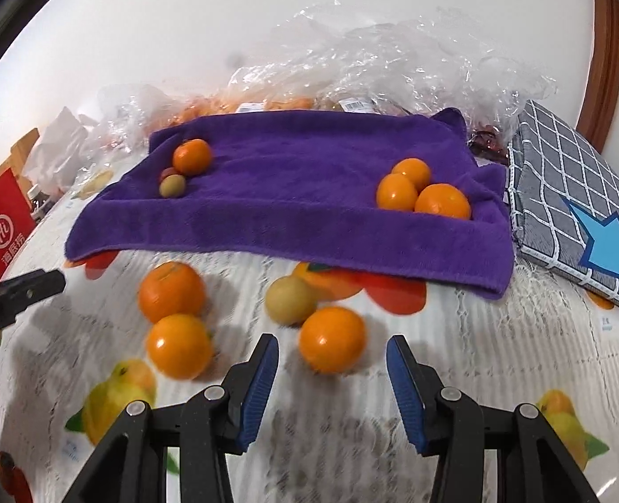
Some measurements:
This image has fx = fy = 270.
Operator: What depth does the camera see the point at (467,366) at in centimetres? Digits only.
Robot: 11.9
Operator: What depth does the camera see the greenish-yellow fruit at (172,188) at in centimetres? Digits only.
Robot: 23.1
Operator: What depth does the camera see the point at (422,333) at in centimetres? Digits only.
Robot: 13.7
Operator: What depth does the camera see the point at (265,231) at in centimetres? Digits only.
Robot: 17.1
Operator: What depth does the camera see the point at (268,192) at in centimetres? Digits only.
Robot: 23.4
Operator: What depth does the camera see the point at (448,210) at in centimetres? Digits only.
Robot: 16.0
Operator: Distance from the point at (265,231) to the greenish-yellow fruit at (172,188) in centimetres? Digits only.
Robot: 12.8
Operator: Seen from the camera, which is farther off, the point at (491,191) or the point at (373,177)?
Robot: point at (373,177)
